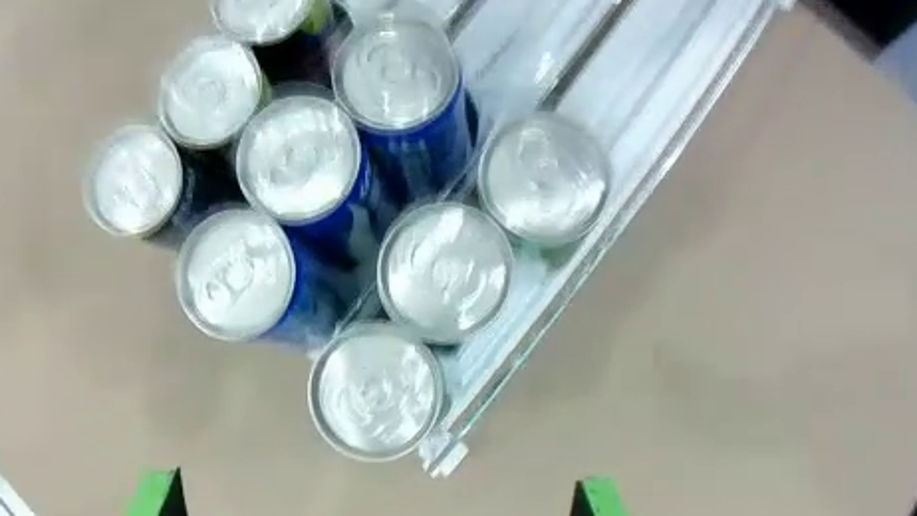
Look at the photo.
(1) Edge to edge, how wide is the dark can at x=395, y=70? Report lengths in centimeters.
Solution: 4.7 cm
(2) Compute the depth of the dark can at x=395, y=70 in camera coordinates. Report lengths in centimeters.
Solution: 28.0 cm
